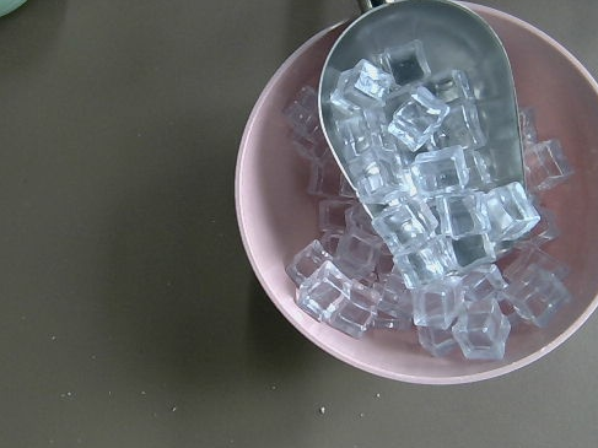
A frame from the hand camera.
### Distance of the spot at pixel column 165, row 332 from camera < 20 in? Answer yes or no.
yes

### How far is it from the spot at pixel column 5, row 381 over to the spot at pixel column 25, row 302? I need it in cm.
5.4

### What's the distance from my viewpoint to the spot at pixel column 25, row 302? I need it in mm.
391

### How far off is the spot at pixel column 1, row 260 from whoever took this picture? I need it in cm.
39.6

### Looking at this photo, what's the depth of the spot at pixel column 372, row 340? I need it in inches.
12.4

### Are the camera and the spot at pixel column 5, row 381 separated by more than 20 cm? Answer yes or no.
yes

